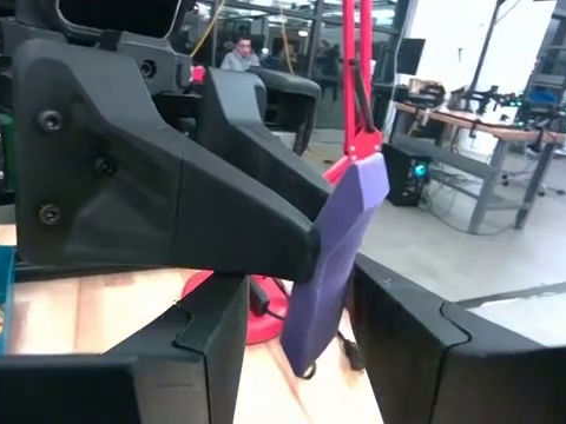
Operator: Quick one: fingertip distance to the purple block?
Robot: Roughly 23 millimeters.
